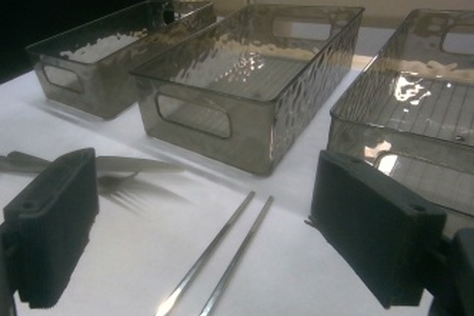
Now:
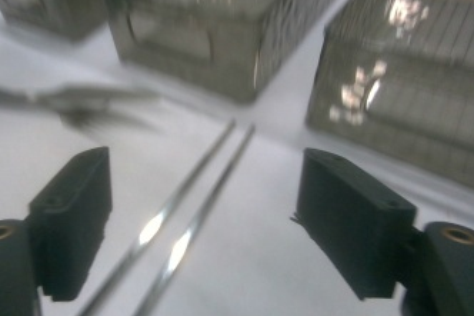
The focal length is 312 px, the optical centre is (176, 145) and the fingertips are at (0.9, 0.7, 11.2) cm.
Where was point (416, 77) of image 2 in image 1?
[421, 152]
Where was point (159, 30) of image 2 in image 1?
[182, 111]
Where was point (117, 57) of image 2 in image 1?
[145, 133]
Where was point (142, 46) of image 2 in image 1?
[167, 124]
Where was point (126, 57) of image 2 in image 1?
[152, 133]
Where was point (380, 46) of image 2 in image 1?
[382, 124]
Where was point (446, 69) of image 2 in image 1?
[449, 144]
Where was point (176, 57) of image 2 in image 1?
[198, 134]
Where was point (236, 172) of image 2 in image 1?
[256, 240]
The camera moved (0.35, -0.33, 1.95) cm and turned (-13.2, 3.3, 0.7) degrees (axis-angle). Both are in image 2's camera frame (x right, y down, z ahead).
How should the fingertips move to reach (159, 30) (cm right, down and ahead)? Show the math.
In image 1: (182, 111)
Lens distortion: small
With the camera's turn undone = (182, 111) rotated by (13.2, -3.3, -0.7) degrees = (163, 35)
Disparity in y = 35 - 30 = 5 px, too small to triangulate
Depth by eye ~ 25.0 cm
Right of the camera = (x - centre x) * depth / focal length = (159 - 176) * 25.0 / 312 = -1.4 cm
Down from the camera = (y - centre y) * depth / focal length = (30 - 145) * 25.0 / 312 = -9.2 cm
Offset = (right, down, depth) - fingertips = (-1.4, -9.2, 25.0) - (0.9, 0.7, 11.2) = (-2.3, -9.9, 13.8) cm
Between the fingers? no
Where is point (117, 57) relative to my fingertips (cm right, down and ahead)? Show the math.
In image 1: (145, 133)
Lens distortion: small
With the camera's turn undone = (145, 133) rotated by (13.2, -3.3, -0.7) degrees = (125, 59)
Disparity in x = 125 - 117 = 8 px, too small to triangulate
Depth by eye ~ 32.2 cm
Right of the camera = (x - centre x) * depth / focal length = (117 - 176) * 32.2 / 312 = -6.1 cm
Down from the camera = (y - centre y) * depth / focal length = (57 - 145) * 32.2 / 312 = -9.1 cm
Offset = (right, down, depth) - fingertips = (-6.1, -9.1, 32.2) - (0.9, 0.7, 11.2) = (-7.0, -9.8, 21.0) cm
Between the fingers? no
